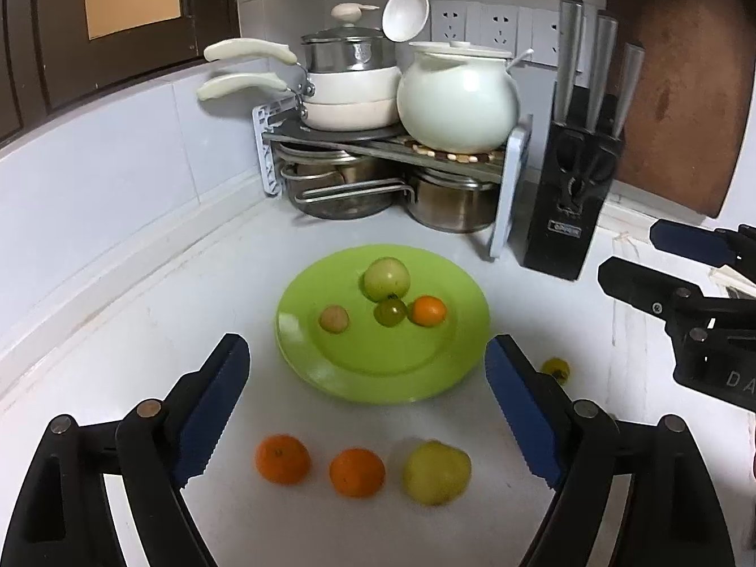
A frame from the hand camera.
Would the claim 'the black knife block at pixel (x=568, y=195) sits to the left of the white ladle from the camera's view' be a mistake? yes
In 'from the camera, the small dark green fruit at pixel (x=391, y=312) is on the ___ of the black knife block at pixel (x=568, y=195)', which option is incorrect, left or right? right
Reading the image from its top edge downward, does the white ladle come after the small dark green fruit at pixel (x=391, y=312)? no
